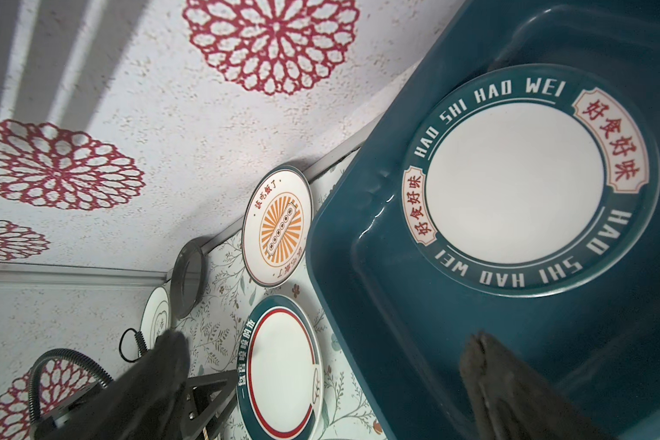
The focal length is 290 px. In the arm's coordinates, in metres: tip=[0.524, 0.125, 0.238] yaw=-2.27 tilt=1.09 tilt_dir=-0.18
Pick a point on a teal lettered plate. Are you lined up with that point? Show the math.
Teal lettered plate: pixel (532, 169)
Spot straight below the gripper: (509, 330)
Error right in the image: about 0.048 m
Error up in the image: about 0.114 m
Image right, in the arm's axes = (cos(yaw), sin(yaw)) = (cos(-2.27), sin(-2.27)) = (-0.644, -0.765)
Image up, in the arm's axes = (-sin(yaw), cos(yaw)) = (0.765, -0.644)
Move = error right * image right + error up * image up = 0.048 * (-0.644, -0.765) + 0.114 * (0.765, -0.644) = (0.056, -0.110) m
New position = tip + move = (0.524, 0.125) + (0.056, -0.110) = (0.580, 0.015) m
Length of the move = sqrt(0.056^2 + (-0.110)^2) = 0.123 m
Lined up (within 0.02 m)? 0.123 >= 0.02, so no
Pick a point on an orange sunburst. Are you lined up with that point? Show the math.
Orange sunburst: pixel (281, 223)
Spot straight below the gripper: (509, 330)
Error right in the image: about -0.296 m
Error up in the image: about 0.143 m
Image right, in the arm's axes = (cos(yaw), sin(yaw)) = (cos(-2.27), sin(-2.27)) = (-0.644, -0.765)
Image up, in the arm's axes = (-sin(yaw), cos(yaw)) = (0.765, -0.644)
Move = error right * image right + error up * image up = -0.296 * (-0.644, -0.765) + 0.143 * (0.765, -0.644) = (0.300, 0.134) m
New position = tip + move = (0.524, 0.125) + (0.300, 0.134) = (0.824, 0.259) m
Length of the move = sqrt(0.300^2 + 0.134^2) = 0.329 m
Lined up (within 0.02 m)? 0.329 >= 0.02, so no
